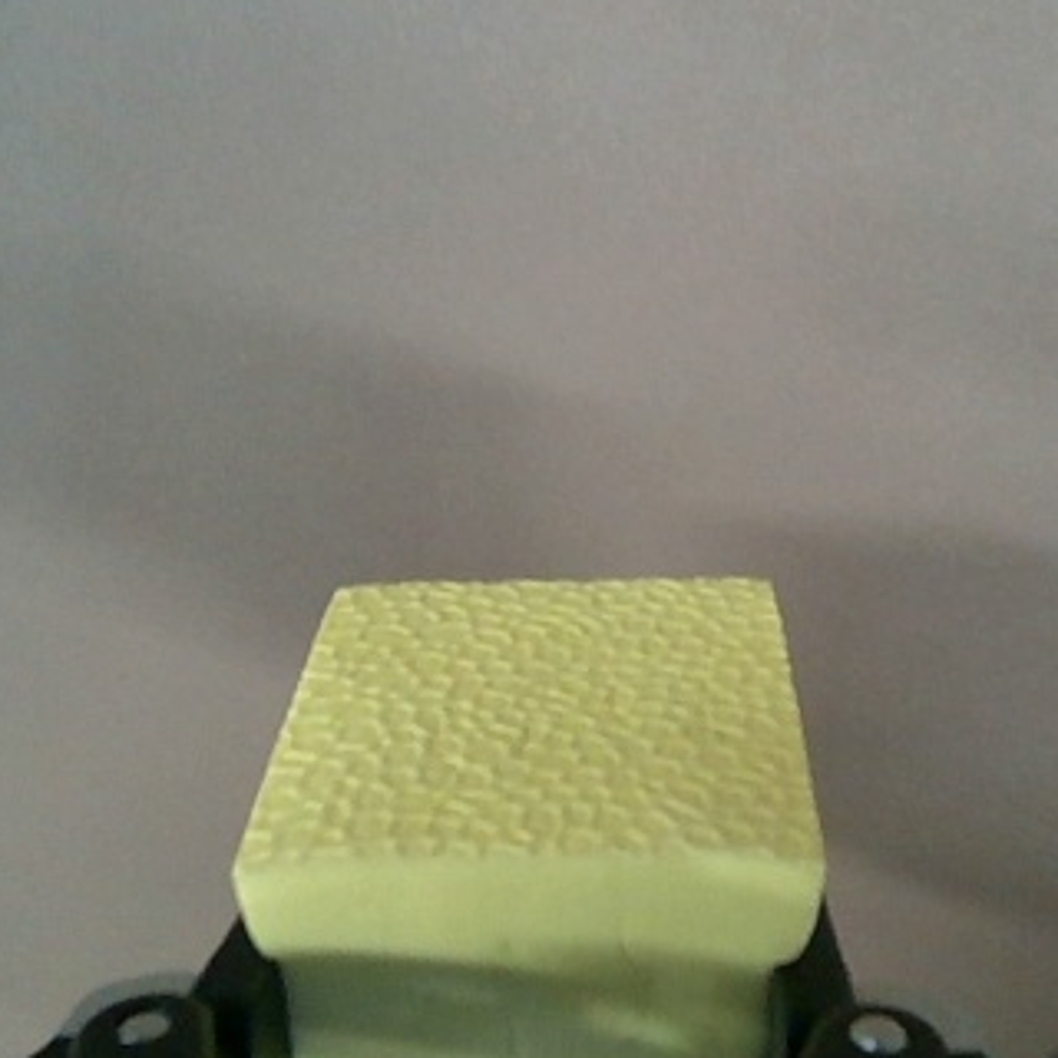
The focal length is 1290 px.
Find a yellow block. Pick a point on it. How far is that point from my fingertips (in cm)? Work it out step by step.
Where the fingertips would meet: at (545, 958), depth ≈ 16.4 cm
Yellow block: at (530, 864), depth ≈ 12.6 cm
Ahead = object depth - fingertip depth = 12.6 - 16.4 = -3.8 cm
Right of the fingertips ≈ 0.1 cm
Down from the fingertips ≈ -2.4 cm
Distance = √(ahead² + right² + down²) = √((-3.8)² + 0.1² + (-2.4)²) = 4.5 cm
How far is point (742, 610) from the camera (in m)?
0.17
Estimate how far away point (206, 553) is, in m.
0.29
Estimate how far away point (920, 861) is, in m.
0.29
